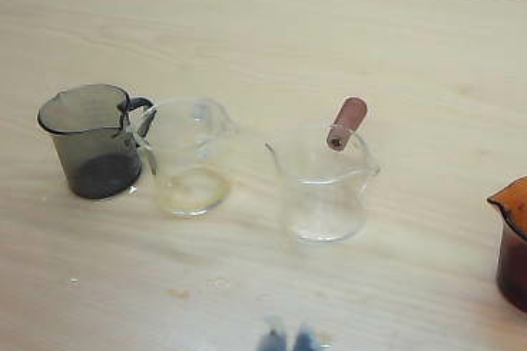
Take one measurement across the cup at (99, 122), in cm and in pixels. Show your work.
Physical span ≈ 8.0 cm
Edge pixels: (82, 86), (129, 185)
Apparent span = √((129 − 82)² + (185 − 86)²) = 110 px
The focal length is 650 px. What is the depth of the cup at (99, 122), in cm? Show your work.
Depth = focal length × physical span / apparent span = 650 × 8.0 / 110 = 47.3 cm
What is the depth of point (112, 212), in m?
0.451
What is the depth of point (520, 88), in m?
0.571
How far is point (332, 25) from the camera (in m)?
0.669
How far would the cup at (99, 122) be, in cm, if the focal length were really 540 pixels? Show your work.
Depth = focal length × physical span / apparent span = 540 × 8.0 / 110 = 39.3 cm
